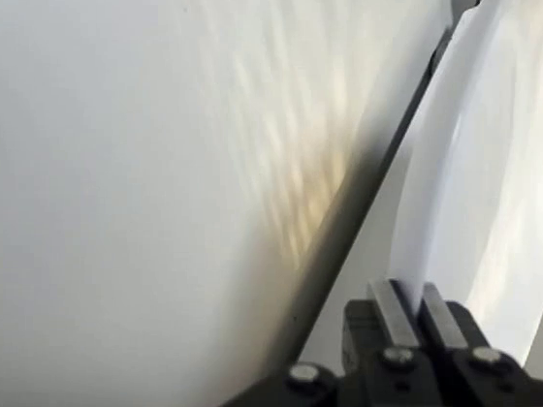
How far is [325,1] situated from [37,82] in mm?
171

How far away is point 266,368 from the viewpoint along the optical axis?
1.159ft

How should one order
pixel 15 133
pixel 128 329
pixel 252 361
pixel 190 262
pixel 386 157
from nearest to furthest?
pixel 15 133 < pixel 128 329 < pixel 190 262 < pixel 252 361 < pixel 386 157

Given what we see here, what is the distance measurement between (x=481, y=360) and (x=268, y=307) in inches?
8.74

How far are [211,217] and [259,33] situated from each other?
3.18 inches

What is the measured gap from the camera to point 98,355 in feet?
0.79

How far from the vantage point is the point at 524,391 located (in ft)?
0.38

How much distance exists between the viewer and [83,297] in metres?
0.23

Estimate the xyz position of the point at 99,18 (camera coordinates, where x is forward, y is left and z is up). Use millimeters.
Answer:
(213, 54, 58)

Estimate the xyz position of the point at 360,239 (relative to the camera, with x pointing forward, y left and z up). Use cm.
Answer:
(37.7, -5.0, -2.1)

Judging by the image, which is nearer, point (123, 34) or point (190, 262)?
point (123, 34)

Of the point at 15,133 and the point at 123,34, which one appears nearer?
the point at 15,133

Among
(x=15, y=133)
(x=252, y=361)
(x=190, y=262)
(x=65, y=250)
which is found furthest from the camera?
(x=252, y=361)

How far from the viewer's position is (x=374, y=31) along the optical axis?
37.8 centimetres

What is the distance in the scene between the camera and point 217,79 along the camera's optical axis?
0.27 m

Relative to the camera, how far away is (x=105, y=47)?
0.22 meters

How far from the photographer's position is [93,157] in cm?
22.2

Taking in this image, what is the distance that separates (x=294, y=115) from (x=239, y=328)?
0.11 m

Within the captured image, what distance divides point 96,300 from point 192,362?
0.242 feet

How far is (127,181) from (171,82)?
40 millimetres

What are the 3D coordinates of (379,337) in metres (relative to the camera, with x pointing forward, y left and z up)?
(0.142, -0.023, -0.029)

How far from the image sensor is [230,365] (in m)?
0.32
